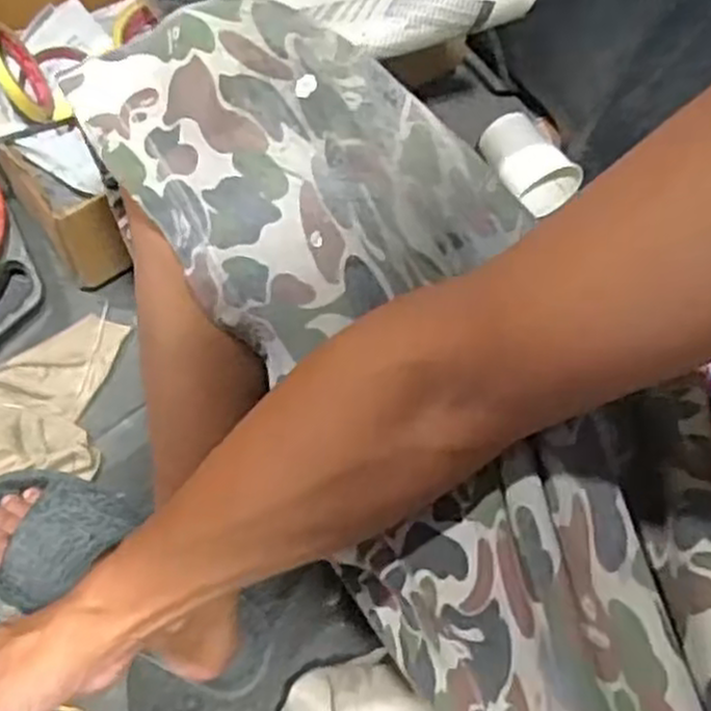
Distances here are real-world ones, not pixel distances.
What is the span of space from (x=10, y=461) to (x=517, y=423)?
50.2 centimetres

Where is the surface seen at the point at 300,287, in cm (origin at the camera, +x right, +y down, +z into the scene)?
(-2.7, -3.3, 39.7)

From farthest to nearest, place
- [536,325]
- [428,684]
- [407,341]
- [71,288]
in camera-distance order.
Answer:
[71,288] → [428,684] → [407,341] → [536,325]

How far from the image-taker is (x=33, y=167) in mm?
639

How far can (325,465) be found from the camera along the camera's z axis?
1.199 ft

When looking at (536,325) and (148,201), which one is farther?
(148,201)

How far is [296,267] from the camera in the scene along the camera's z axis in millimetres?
391

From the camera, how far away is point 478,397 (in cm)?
34.2

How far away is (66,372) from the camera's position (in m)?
0.733

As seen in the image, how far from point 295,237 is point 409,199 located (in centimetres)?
5.5

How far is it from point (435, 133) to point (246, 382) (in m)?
0.172

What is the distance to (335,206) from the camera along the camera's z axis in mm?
379

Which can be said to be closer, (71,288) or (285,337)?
(285,337)

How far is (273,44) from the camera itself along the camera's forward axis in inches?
14.42

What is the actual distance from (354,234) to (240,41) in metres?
0.101

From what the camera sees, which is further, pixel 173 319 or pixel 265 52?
pixel 173 319

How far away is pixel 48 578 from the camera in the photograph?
23.75 inches

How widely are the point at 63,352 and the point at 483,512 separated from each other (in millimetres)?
476

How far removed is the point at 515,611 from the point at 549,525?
0.133 feet

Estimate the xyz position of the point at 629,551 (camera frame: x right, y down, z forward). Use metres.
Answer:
(0.109, 0.079, 0.355)

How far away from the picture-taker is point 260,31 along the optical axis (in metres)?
0.365

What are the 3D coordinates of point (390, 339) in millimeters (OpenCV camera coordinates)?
(13, -7, 342)

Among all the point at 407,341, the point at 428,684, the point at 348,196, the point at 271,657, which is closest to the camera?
the point at 407,341
